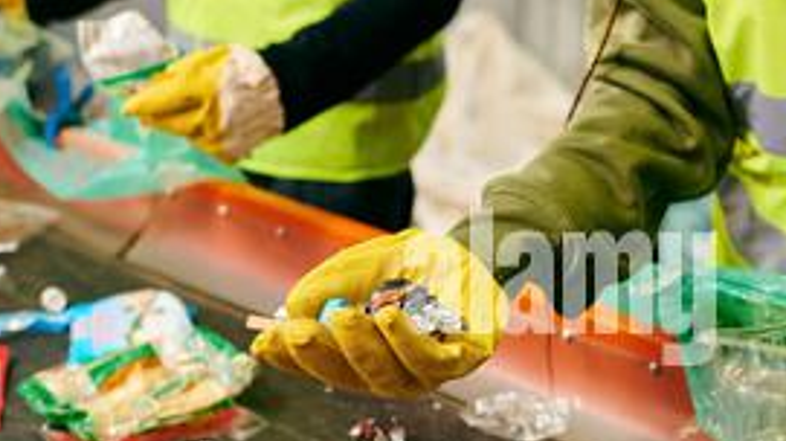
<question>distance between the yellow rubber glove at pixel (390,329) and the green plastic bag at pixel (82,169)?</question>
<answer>2.1 ft</answer>
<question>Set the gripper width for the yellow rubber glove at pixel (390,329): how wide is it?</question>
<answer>0.3 ft</answer>
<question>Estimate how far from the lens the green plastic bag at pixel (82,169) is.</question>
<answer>5.6 ft</answer>
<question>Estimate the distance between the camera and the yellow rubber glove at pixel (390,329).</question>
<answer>3.8 ft</answer>
